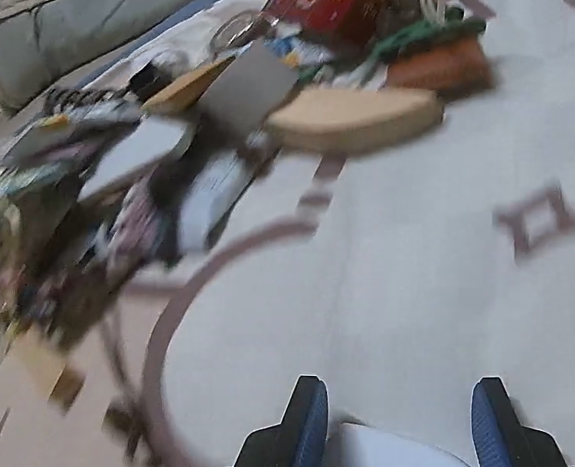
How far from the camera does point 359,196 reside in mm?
174

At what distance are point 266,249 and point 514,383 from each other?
0.343 ft

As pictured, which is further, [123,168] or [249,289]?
[123,168]

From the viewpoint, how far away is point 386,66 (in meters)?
0.209

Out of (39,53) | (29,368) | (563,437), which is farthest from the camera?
(39,53)

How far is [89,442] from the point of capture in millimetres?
162

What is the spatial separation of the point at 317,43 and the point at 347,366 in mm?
186

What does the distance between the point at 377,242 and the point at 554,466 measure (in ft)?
0.318

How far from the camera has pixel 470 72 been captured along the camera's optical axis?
0.180 metres

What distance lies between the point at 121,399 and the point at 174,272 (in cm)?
5.8

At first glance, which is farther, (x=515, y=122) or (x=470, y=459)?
(x=515, y=122)

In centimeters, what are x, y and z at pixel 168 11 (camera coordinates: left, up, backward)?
(19.9, 33.8, -65.9)

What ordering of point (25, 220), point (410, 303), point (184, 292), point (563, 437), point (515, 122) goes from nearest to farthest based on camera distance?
point (563, 437), point (410, 303), point (515, 122), point (184, 292), point (25, 220)

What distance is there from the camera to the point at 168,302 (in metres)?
0.190

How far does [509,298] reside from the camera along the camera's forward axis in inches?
4.56

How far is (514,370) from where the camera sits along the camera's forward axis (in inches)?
4.04

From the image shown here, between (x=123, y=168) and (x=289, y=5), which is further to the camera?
(x=289, y=5)

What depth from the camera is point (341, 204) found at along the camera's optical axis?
175 millimetres

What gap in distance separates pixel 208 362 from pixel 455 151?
116 millimetres

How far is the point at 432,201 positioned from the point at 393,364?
6.0 centimetres

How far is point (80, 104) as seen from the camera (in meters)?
0.303

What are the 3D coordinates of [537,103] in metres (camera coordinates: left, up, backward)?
(-0.094, 0.053, -0.160)

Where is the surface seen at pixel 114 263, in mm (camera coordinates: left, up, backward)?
(85, -13, -221)
